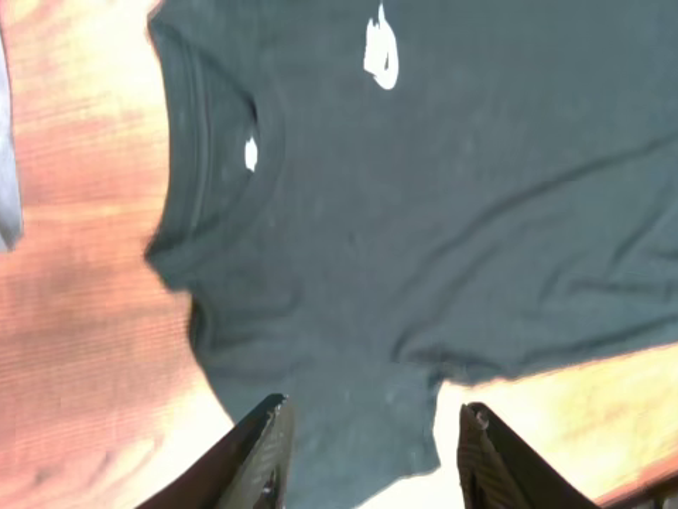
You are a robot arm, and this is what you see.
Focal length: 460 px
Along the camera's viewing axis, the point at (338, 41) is 30.8 centimetres out.
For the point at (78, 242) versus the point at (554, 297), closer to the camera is the point at (78, 242).
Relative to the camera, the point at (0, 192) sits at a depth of 27.1 centimetres.
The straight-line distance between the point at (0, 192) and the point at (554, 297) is 39.9 centimetres.
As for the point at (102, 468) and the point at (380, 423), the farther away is the point at (380, 423).
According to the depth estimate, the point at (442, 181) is 34.2 centimetres from the camera.
